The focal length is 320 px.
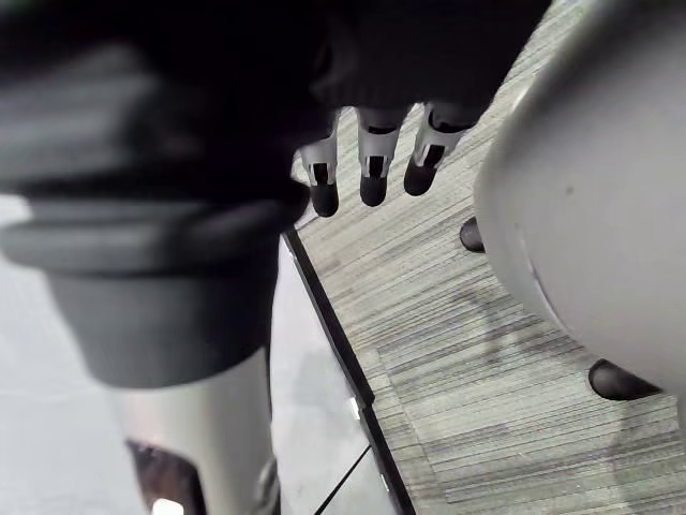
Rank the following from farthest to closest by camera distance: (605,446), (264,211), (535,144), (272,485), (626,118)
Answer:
(605,446), (535,144), (626,118), (272,485), (264,211)

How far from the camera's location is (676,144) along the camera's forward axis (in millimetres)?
98

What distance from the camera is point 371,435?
723 mm

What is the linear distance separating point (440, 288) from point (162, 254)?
66.4cm

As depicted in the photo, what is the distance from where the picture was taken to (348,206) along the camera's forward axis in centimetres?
78.4

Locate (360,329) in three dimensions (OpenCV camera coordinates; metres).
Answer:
(0.061, 0.141, 0.764)

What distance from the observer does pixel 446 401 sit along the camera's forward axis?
2.172 ft

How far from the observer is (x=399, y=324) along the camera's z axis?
0.715 m

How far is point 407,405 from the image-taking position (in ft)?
2.310

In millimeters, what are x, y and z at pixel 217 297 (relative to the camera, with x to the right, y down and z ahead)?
(-23, 5, 63)

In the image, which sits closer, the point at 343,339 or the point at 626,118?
the point at 626,118

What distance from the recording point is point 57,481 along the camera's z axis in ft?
0.983

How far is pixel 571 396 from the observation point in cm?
55.5

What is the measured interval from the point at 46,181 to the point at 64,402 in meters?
0.409

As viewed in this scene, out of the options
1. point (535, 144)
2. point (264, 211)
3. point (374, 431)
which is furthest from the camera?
point (374, 431)

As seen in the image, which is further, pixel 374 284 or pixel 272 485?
pixel 374 284

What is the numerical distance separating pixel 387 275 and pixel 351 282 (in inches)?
3.76

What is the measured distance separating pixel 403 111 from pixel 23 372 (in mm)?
420

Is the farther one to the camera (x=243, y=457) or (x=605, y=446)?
(x=605, y=446)

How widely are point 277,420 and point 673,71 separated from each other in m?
0.582

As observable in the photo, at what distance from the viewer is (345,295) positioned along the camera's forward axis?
786 millimetres

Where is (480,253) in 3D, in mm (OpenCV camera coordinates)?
(285, -32, 633)
